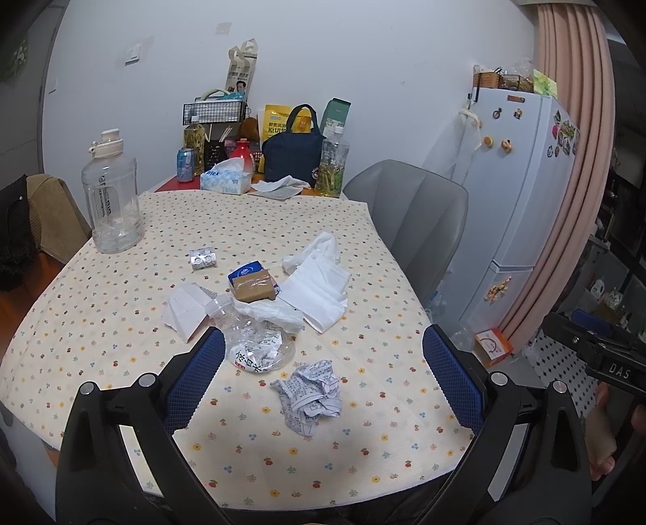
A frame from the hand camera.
Looking from the camera, how much further away is the surface at (378, 238) than the surface at (120, 330)?
36.1 centimeters
Is the surface at (504, 364) farther from the camera than the surface at (240, 89), or is it the other way around?
The surface at (504, 364)
Need depth of the surface at (502, 178) from the camera.
89.4 centimeters
How far into the scene is the surface at (373, 186), counting from the camera?
88.7 centimeters
Depth estimate for the surface at (410, 377), please.
26.2 centimeters
Estimate the real-world distance between the surface at (120, 330) and the surface at (373, 186).
87.4 centimeters
